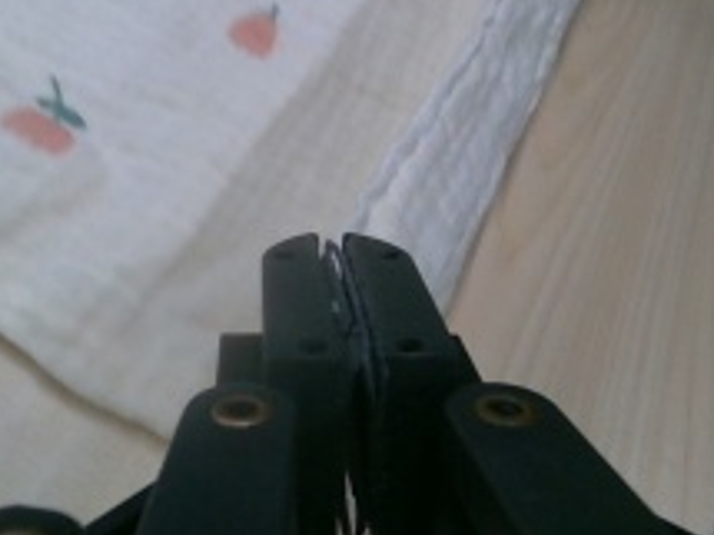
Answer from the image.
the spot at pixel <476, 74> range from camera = 0.234 meters
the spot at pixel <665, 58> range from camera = 0.279 meters
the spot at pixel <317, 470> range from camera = 0.081 meters
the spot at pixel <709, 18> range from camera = 0.305 meters
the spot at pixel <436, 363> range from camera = 0.081 meters
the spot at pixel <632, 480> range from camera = 0.177 meters
